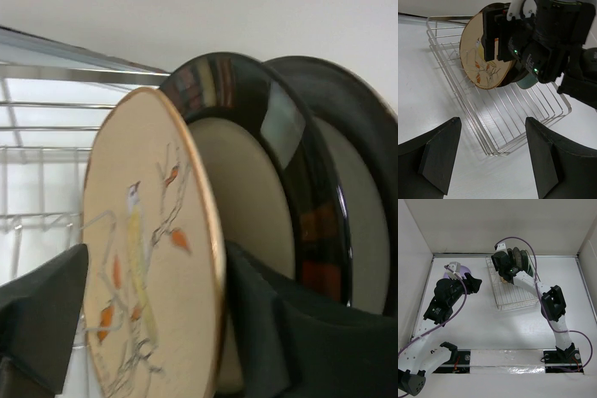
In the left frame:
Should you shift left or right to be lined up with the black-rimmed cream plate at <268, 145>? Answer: Right.
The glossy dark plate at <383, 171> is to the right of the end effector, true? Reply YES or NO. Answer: YES.
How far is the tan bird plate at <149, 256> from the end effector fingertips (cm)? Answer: About 3.3 cm.
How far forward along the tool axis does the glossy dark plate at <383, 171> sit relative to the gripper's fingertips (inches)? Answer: About 0.6 in.
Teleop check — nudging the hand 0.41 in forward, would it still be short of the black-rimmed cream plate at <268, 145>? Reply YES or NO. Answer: YES.
